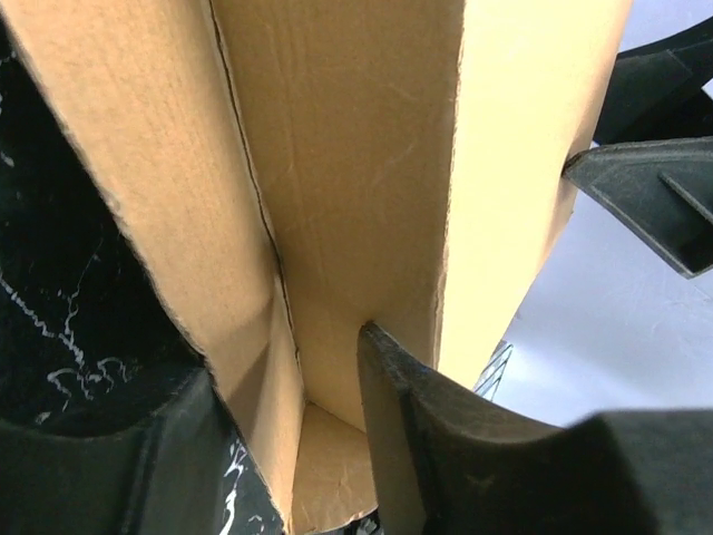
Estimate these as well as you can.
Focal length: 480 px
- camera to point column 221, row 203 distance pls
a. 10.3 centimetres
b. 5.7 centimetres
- a
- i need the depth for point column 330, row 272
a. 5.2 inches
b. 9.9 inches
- a
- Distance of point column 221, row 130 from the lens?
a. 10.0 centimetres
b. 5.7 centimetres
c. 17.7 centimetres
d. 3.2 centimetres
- a
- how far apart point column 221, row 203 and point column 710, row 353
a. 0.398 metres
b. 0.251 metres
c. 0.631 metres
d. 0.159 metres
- c
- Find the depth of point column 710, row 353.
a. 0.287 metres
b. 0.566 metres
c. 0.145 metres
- b
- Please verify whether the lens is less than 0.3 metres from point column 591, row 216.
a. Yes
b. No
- b
